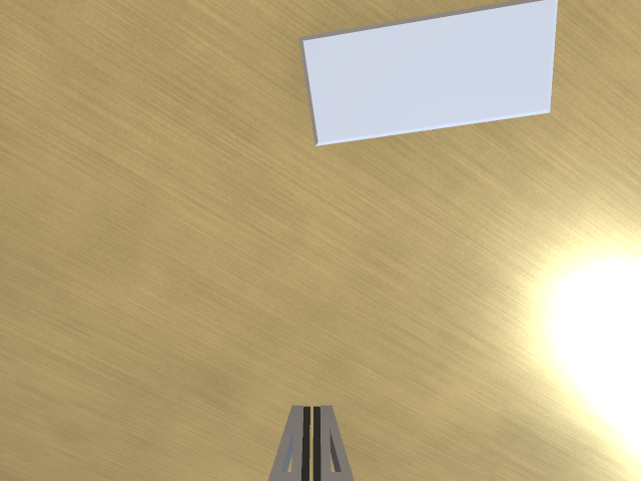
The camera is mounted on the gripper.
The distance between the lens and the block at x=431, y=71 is 3.6 in.
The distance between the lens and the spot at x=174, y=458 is 6.9 in.
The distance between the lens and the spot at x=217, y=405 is 6.4 in.
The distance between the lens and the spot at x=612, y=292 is 5.3 in.
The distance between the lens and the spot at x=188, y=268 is 5.4 in.
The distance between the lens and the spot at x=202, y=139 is 4.8 in.
